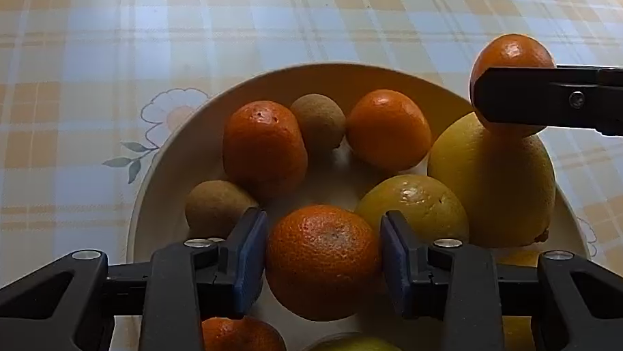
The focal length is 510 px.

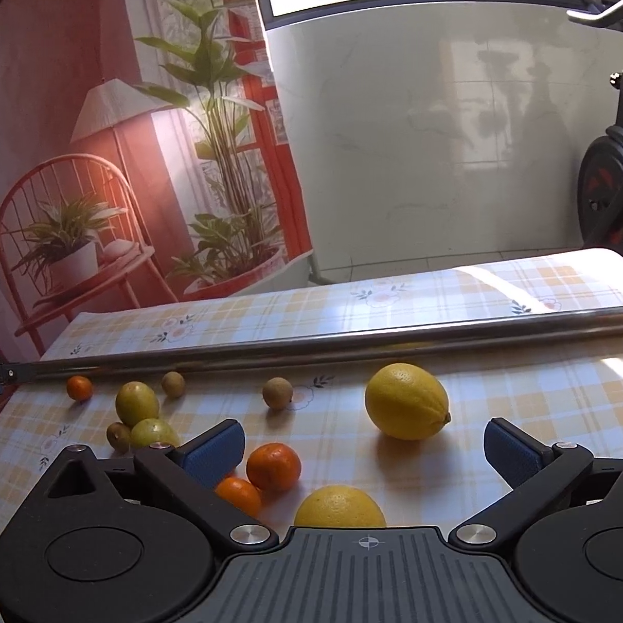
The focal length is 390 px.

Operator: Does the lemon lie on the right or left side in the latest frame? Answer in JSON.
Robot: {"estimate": "right"}
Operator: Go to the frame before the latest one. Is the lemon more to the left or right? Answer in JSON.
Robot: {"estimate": "right"}
